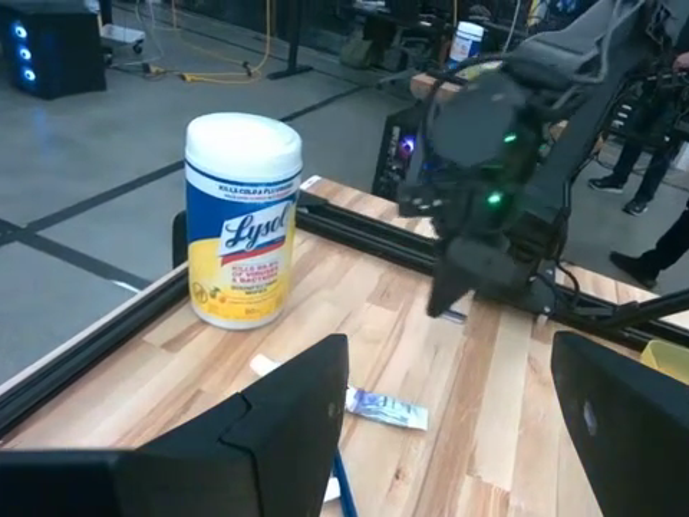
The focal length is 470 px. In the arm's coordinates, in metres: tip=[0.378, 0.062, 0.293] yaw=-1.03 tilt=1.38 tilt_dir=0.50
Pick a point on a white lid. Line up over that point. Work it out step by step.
White lid: at (243, 145)
Where the gripper would land: below the picture
Offset right in the picture ≈ -0.149 m
Offset up in the picture ≈ 0.326 m
Picture right, in the arm's axes = (cos(yaw), sin(yaw)) = (cos(-1.03), sin(-1.03)) = (0.515, -0.857)
Picture up, in the arm's axes = (-sin(yaw), cos(yaw)) = (0.857, 0.515)
Move = offset right · picture right + offset up · picture up = -0.149 · (0.515, -0.857) + 0.326 · (0.857, 0.515) = (0.203, 0.296) m
Goal = tip + move = (0.378, 0.062) + (0.203, 0.296) = (0.581, 0.358) m
Distance to move = √(0.203² + 0.296²) = 0.359 m
Lined up before moving (within 0.02 m)? 0.359 ≥ 0.02, so no
